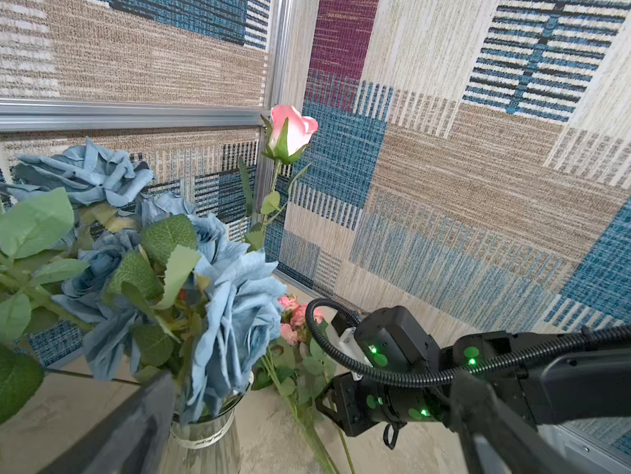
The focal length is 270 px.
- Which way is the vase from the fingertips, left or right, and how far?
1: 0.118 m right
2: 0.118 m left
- 2
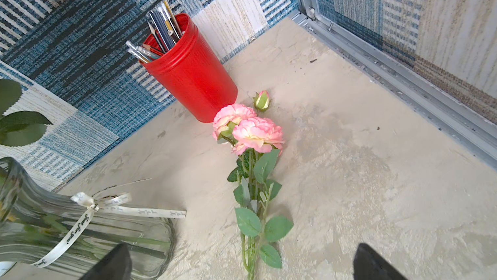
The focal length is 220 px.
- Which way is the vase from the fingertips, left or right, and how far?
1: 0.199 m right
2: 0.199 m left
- 2
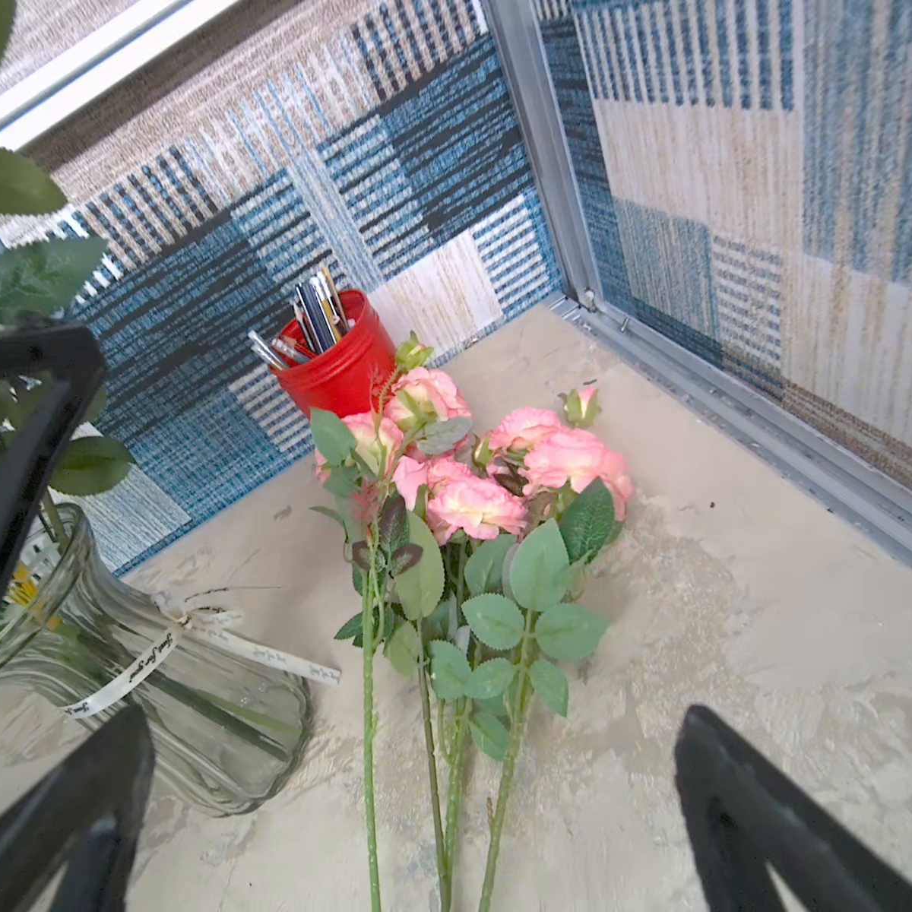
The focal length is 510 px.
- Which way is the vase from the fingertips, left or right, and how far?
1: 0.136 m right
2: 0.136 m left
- 2
